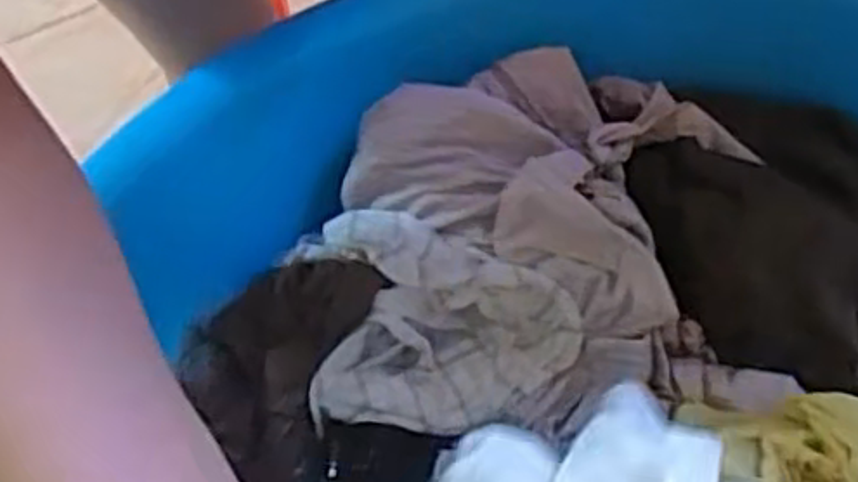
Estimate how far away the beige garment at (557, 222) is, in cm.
46.9
